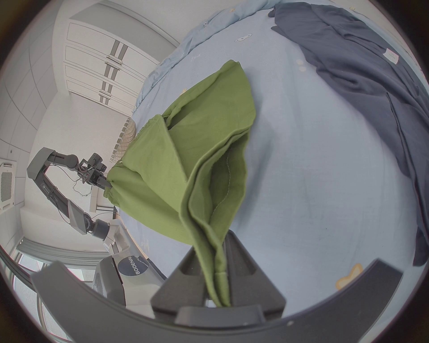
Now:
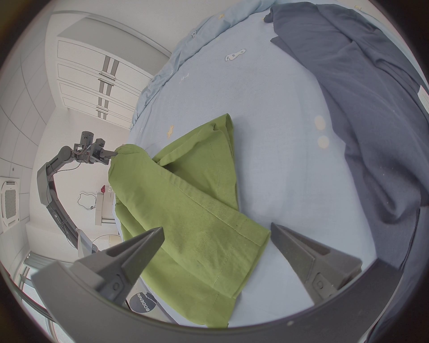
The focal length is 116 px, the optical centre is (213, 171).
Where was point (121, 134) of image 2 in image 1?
[121, 121]
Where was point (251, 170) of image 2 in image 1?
[256, 89]
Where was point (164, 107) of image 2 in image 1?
[175, 80]
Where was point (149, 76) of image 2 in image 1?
[156, 62]
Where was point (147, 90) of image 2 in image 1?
[154, 73]
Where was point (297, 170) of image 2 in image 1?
[287, 82]
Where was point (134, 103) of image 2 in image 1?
[138, 88]
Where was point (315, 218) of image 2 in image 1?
[306, 102]
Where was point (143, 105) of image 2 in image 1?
[149, 87]
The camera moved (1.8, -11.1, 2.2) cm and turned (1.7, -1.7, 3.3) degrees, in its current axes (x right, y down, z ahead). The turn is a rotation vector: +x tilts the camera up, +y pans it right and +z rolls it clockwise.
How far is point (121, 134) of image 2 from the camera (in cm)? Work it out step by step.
Match in image 1: (121, 121)
Lens distortion: too large to triangulate
Depth by eye ~ 202.1 cm
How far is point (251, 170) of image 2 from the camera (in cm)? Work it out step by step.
Match in image 1: (256, 89)
Lens distortion: too large to triangulate
Depth by eye ~ 11.2 cm
